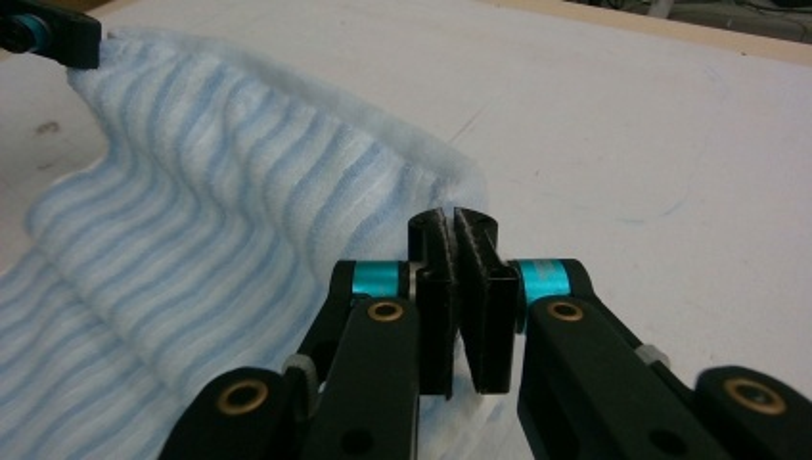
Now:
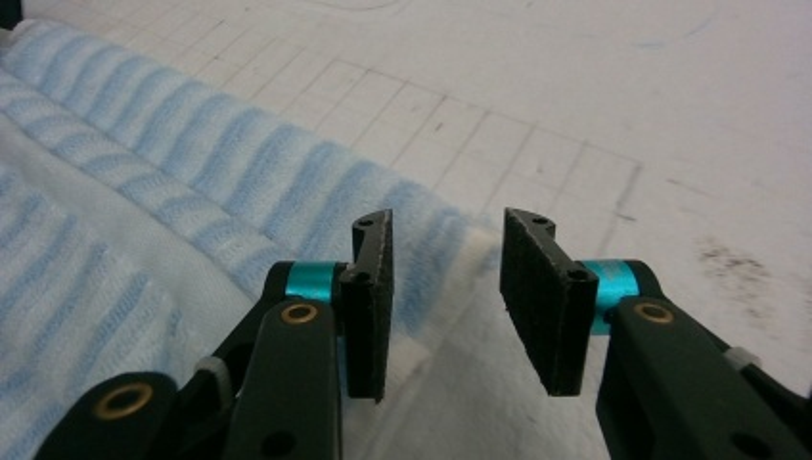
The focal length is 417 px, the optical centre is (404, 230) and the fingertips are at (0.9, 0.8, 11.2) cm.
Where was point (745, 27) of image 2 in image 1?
[709, 213]
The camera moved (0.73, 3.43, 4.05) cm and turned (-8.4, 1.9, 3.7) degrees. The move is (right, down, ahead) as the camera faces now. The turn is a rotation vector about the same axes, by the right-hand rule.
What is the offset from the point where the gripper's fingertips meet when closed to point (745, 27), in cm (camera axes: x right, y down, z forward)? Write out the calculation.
Same point in image 1: (709, 213)
Lens distortion: small
Without the rotation = (709, 213) rotated by (8.4, -1.9, -3.7) degrees = (690, 133)
Parallax in y = 133 - 27 = 106 px
Pixels from centre = 133 - 230 = -97 px
Depth = (focal length · move down - pixels from centre · move ahead) / parallax = (417 · 3.43 - (-97) · 4.05) / 106 = (1430.31 - (-392.85)) / 106 = 1823.16 / 106 = 17.2 cm
Right of the camera ≈ 14.2 cm
Down from the camera ≈ -8.5 cm
From the fingertips = (right, down, depth) - fingertips = (14.2, -8.5, 17.2) - (0.9, 0.8, 11.2) = (13.3, -9.3, 6.0) cm
Between the fingers? no
